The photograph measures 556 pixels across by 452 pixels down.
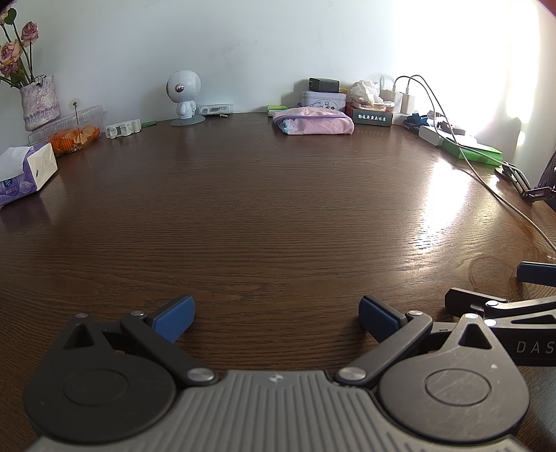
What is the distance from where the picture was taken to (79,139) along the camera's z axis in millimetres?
470

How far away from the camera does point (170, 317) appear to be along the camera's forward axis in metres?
0.113

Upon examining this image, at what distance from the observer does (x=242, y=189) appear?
0.912 ft

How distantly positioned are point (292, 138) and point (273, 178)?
163 millimetres

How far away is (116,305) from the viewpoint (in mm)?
153

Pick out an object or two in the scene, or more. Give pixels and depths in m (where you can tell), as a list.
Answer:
- tissue pack [26, 170]
- folded pink garment [315, 121]: 0.436 m
- dark wooden table [271, 216]: 0.237 m

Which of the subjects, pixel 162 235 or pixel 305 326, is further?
pixel 162 235

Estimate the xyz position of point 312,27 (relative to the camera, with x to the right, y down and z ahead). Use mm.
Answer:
(84, -512, 481)

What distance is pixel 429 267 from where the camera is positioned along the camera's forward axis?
18.3 cm

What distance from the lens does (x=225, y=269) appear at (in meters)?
0.184

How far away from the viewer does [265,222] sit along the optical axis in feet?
0.751

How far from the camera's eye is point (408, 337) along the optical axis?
0.076 meters

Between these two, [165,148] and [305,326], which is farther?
[165,148]

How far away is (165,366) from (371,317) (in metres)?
0.107

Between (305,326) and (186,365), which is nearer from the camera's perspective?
(186,365)

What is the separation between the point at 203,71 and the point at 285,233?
1.842 ft

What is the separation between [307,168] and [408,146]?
247 millimetres

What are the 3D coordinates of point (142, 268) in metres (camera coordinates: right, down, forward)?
(-0.106, 0.025, 0.183)
